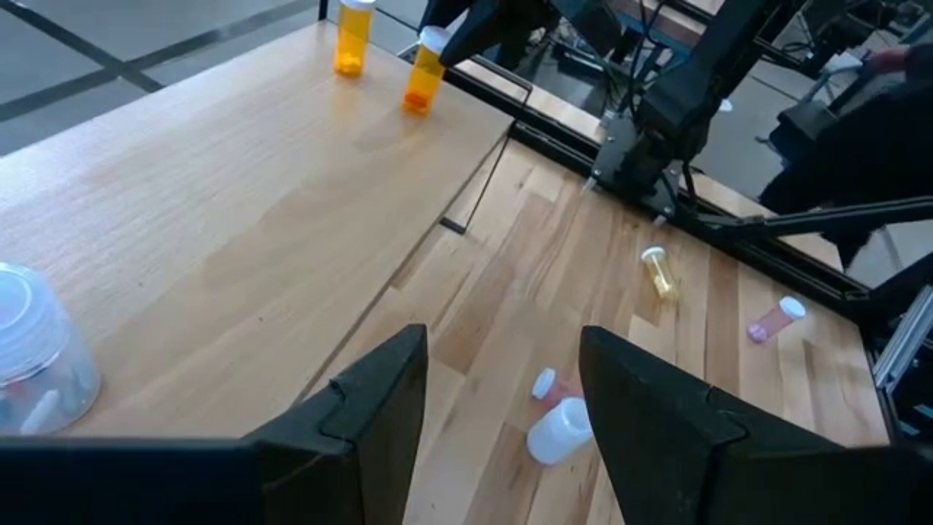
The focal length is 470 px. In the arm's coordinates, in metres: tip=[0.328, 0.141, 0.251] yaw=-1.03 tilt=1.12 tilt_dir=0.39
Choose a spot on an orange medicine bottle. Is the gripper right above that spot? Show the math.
Orange medicine bottle: pixel (423, 80)
Going straight down, the gripper lands at: (410, 501)
Offset right in the image ≈ -0.021 m (measured in the arm's xy plane; from this camera angle, the point appears right of the landing spot)
Offset up in the image ≈ 0.284 m
Image right, in the arm's axes = (cos(yaw), sin(yaw)) = (cos(-1.03), sin(-1.03)) = (0.515, -0.857)
Image up, in the arm's axes = (-sin(yaw), cos(yaw)) = (0.857, 0.515)
Move = offset right × image right + offset up × image up = -0.021 × (0.515, -0.857) + 0.284 × (0.857, 0.515) = (0.233, 0.164) m
Goal = tip + move = (0.328, 0.141) + (0.233, 0.164) = (0.561, 0.305) m
Distance to move = √(0.233² + 0.164²) = 0.285 m
Lined up (within 0.02 m)? 0.285 ≥ 0.02, so no
